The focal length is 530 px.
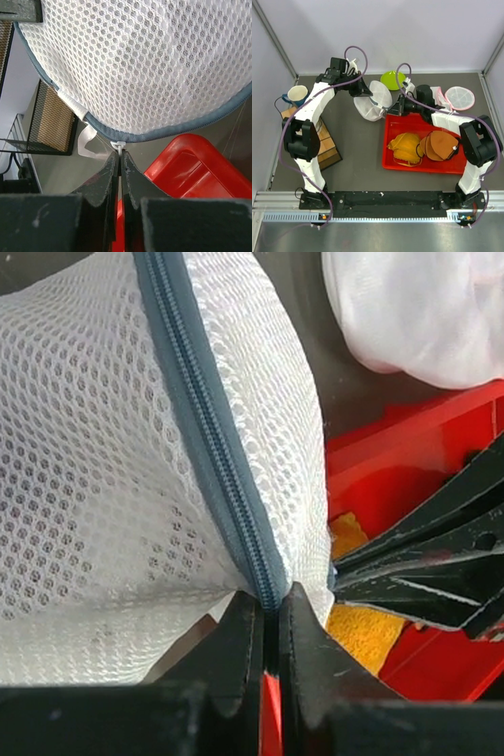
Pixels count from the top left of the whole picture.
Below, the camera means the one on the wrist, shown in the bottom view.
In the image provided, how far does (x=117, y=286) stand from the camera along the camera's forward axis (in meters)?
0.139

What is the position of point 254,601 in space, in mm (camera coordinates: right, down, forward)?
(1, 23, 123)

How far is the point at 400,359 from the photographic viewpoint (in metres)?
0.390

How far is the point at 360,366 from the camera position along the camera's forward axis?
0.440 m

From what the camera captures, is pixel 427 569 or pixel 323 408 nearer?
pixel 427 569

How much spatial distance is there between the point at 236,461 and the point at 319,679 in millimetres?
63

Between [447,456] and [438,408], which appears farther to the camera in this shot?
[447,456]

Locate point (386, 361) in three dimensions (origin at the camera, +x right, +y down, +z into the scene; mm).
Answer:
(100, -105, 392)

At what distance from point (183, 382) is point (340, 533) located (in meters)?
0.312

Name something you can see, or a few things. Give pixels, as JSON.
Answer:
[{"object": "grey zipper band", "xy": [209, 419]}, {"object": "mesh", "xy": [33, 485]}]

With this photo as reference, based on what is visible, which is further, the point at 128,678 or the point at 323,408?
the point at 323,408

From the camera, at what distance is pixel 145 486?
0.147 metres

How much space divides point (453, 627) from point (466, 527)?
0.062 m

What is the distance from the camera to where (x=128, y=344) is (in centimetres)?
13.4

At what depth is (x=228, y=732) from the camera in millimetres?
45

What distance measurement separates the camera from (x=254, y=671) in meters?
0.086

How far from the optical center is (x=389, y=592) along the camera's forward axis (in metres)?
0.254

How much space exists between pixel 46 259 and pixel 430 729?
30.8cm
